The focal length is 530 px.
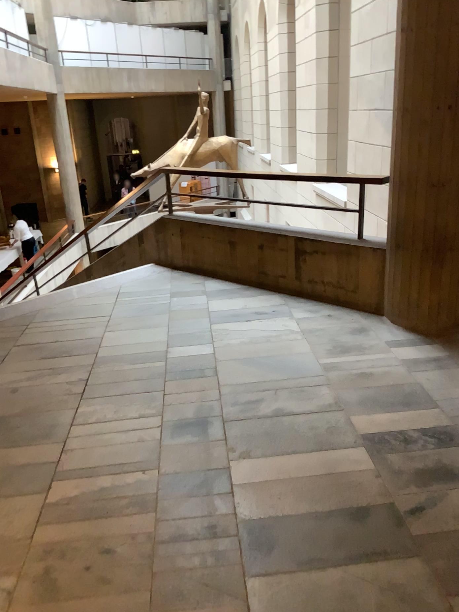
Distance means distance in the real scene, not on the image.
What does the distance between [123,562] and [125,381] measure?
1310 mm

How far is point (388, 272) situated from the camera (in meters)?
3.51

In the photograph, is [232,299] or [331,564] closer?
[331,564]

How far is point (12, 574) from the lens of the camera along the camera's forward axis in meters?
1.80

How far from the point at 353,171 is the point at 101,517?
2.65 metres

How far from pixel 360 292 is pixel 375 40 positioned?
162 centimetres

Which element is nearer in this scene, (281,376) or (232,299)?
(281,376)

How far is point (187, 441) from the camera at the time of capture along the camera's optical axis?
2444 mm

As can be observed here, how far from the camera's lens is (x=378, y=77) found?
125 inches

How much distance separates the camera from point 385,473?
214cm

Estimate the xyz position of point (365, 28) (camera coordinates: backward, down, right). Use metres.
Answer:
(-3.24, -1.72, 0.84)

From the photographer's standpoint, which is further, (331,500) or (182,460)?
(182,460)

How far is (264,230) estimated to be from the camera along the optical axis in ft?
14.0

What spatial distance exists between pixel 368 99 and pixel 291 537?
103 inches

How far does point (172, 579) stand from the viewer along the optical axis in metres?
1.73

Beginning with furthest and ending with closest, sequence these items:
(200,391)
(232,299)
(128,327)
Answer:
(232,299), (128,327), (200,391)

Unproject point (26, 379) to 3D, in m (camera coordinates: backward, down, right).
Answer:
(-3.15, 0.44, -1.21)

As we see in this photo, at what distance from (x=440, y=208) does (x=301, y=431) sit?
1.55m

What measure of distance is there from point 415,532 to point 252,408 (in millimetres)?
1010

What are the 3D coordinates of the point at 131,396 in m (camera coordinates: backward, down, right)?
(-2.86, 0.49, -0.53)

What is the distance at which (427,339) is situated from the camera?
3268 millimetres

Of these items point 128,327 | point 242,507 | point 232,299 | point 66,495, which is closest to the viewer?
point 242,507

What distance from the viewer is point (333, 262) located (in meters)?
3.87
